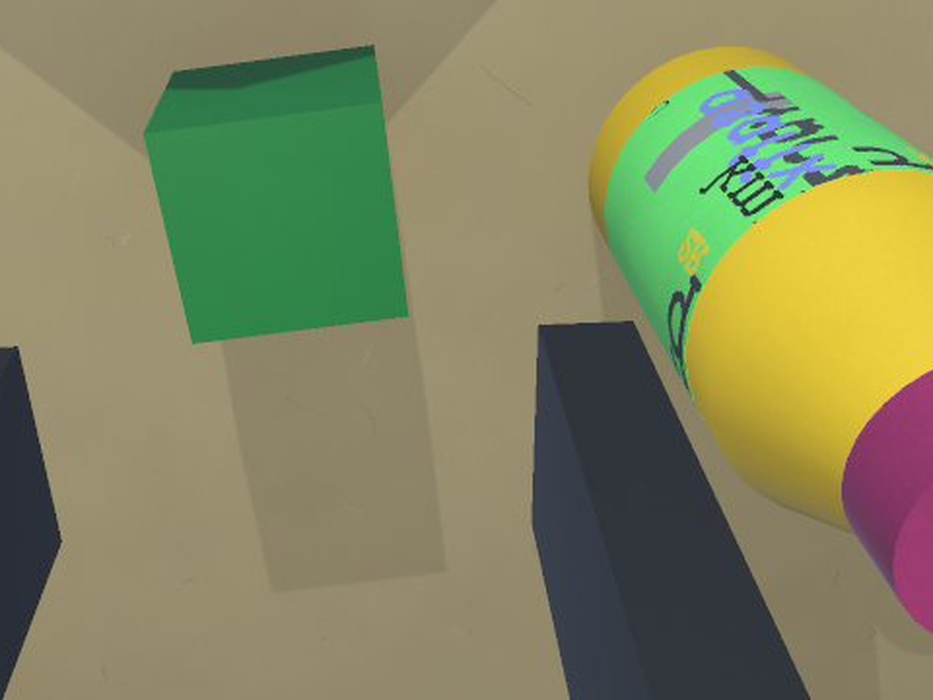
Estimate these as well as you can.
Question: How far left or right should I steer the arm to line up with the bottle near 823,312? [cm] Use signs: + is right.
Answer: 6.1

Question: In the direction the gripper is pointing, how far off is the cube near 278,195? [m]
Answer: 0.071

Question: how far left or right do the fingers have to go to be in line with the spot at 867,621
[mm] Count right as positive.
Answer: 129

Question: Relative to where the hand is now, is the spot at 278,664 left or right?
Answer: left

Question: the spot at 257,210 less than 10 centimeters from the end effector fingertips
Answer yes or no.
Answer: Yes.

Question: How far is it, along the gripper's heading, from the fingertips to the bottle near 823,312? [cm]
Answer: 2.4

